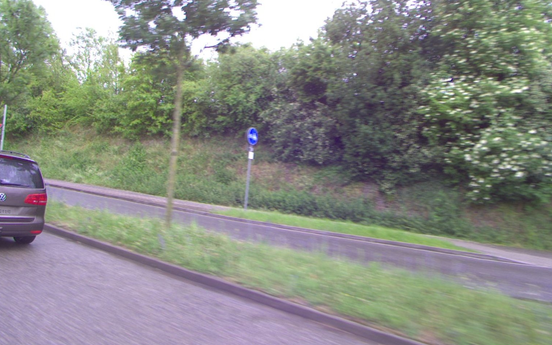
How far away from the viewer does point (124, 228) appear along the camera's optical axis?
293 inches

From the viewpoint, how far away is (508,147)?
1248 centimetres

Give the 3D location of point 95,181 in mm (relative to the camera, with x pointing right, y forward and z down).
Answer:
(-10789, 21455, 502)

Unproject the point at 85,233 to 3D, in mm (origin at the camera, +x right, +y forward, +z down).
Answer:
(-4126, 7711, 1280)

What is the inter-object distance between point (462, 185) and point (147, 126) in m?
18.8

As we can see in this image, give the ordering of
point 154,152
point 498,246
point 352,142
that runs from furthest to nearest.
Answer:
point 154,152 → point 352,142 → point 498,246

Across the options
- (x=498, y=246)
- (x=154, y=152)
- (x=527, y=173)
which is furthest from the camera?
(x=154, y=152)

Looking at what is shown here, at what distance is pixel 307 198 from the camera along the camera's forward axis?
1529 centimetres

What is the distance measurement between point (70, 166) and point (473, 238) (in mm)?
23773

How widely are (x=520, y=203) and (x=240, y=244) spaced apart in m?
11.2

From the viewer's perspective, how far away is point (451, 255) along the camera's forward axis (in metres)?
9.15

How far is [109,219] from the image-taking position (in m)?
8.11

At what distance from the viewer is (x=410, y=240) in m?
10.2

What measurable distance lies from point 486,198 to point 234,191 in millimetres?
10403

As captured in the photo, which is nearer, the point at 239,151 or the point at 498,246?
the point at 498,246

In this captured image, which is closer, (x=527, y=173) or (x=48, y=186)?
(x=48, y=186)

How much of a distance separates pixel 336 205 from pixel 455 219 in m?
4.44

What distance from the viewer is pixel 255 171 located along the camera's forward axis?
18.2m

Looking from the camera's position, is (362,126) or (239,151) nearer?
(362,126)

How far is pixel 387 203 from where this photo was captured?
14.7 meters

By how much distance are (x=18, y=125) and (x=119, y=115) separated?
9.42 meters

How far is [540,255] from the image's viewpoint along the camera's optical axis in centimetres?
1031

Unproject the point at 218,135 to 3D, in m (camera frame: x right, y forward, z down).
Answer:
(-3.31, 20.81, -2.02)
